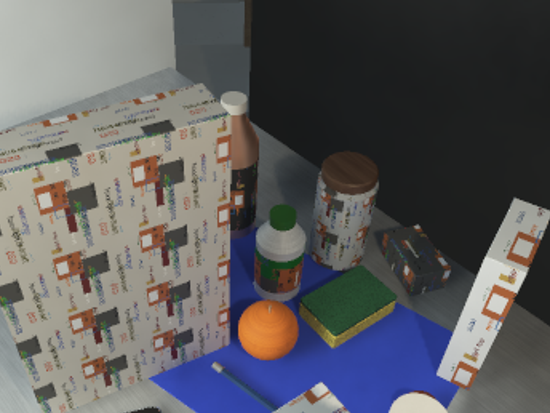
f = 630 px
| depth offset the sponge seen at (347, 306) relative to the point at (195, 300) | 10 centimetres |
| range offset the point at (149, 24) behind the bottle seen at (278, 255) | 38 centimetres |
| farther object (the point at (338, 261) | the point at (95, 191)) | the point at (338, 261) |
| measured depth of the point at (141, 412) | 63 centimetres |
| viewer distance to the point at (269, 188) | 92 centimetres |
| range to the point at (31, 186) | 45 centimetres |
